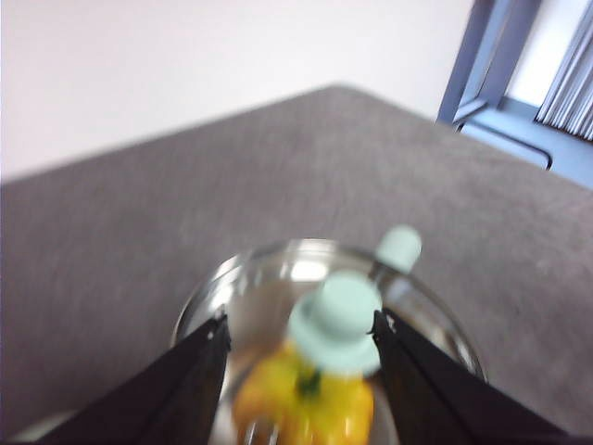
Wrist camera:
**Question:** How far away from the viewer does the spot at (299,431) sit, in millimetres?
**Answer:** roughly 223 millimetres

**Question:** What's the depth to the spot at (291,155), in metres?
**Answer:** roughly 0.640 metres

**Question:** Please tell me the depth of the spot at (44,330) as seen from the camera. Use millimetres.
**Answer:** roughly 358 millimetres

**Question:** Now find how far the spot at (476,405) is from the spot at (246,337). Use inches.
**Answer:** roughly 7.3 inches

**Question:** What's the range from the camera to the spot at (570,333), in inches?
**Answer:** roughly 17.4 inches

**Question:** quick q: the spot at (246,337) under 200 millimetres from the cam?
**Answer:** nope

